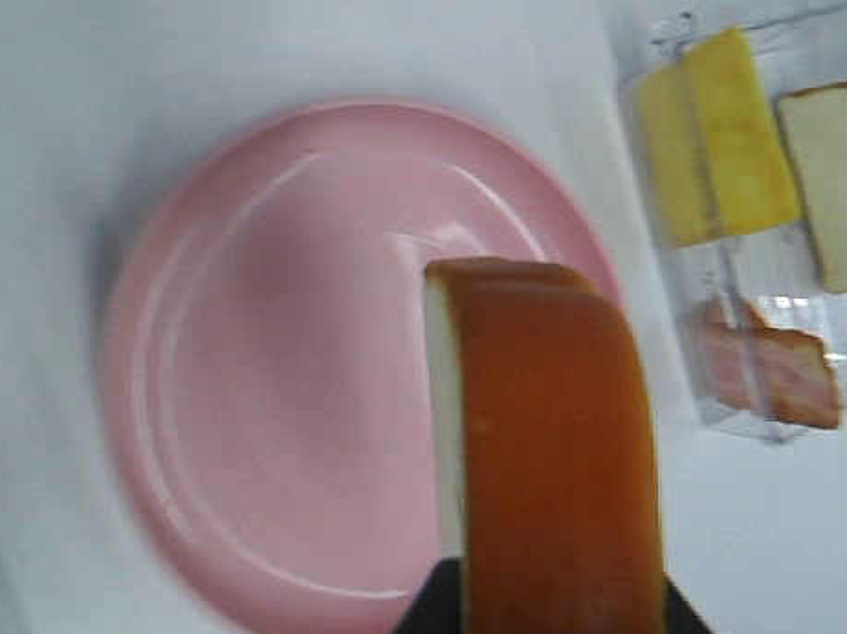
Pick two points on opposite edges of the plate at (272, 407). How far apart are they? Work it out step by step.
Actual size: about 19.6 cm
Opposite edges: (170, 567), (479, 126)
Apparent size = sqrt((479 - 170)^2 + (567 - 126)^2) = 538 px
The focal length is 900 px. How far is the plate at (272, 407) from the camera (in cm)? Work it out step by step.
Distance from the camera = focal length * actual size / apparent size = 900 * 19.6 / 538 = 32.8 cm
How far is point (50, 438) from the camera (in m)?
0.30
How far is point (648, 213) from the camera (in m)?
0.43
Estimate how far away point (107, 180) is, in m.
0.32
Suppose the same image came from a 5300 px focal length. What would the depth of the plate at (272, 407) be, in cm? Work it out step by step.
Distance from the camera = focal length * actual size / apparent size = 5300 * 19.6 / 538 = 193.1 cm
